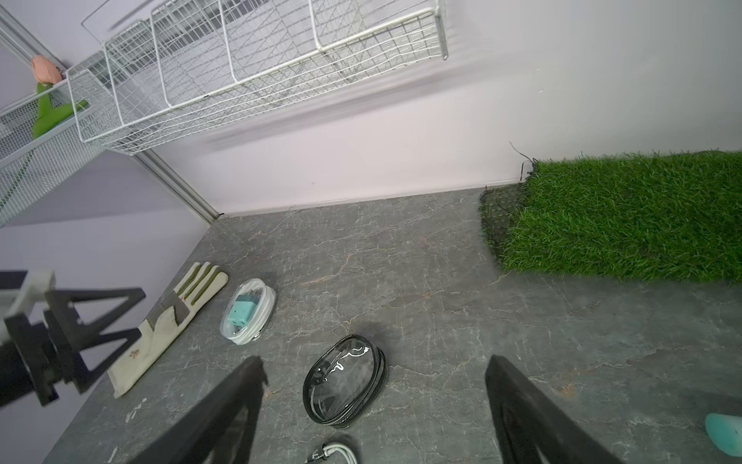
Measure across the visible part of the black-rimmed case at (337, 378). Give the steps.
Physical size ~ 9.1 cm
Opposite edges: (316, 361), (371, 404)
Size in pixels = sqrt((371 - 316)**2 + (404 - 361)**2) = 70 px
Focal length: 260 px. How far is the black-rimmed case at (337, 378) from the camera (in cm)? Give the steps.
Depth = focal length * physical size / size in pixels = 260 * 9.1 / 70 = 33.8 cm
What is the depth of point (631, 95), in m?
0.331
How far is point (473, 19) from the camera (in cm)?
31.9
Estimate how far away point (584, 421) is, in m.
0.252
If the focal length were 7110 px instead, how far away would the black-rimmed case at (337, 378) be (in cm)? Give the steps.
Depth = focal length * physical size / size in pixels = 7110 * 9.1 / 70 = 924.3 cm
